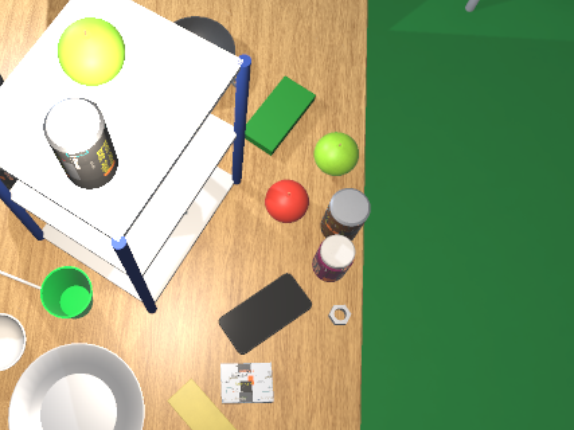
Question: How much distance separates the camera from the surface at [278, 90]? Use a full sentence.
Answer: The camera's distance to the surface at [278, 90] comes out to 53.6 inches.

Question: Say the depth of the box at pixel [278, 114]. Use a full sentence.
Answer: The box at pixel [278, 114] appears at a camera distance of 53.0 inches.

Question: How far off is the plate at pixel [75, 415] from whoever took this picture? Use a full sentence.
Answer: In this image, the depth of the plate at pixel [75, 415] is roughly 46.0 inches.

Question: Which sits further from the lens, the surface at [118, 59] or the surface at [285, 203]? Use a full sentence.
Answer: Depth comparison of the surface at [285, 203] and the surface at [118, 59]: the farther is the surface at [285, 203].

Question: The box at pixel [278, 114] to the plate at pixel [75, 415], how far? Use a full sentence.
Answer: The distance from the box at pixel [278, 114] to the plate at pixel [75, 415] is 25.4 inches.

Question: Give an estimate of the distance between the surface at [118, 59] and the surface at [71, 218]. Use a full sentence.
Answer: The segment joining the surface at [118, 59] and the surface at [71, 218] has a length of 12.1 inches.

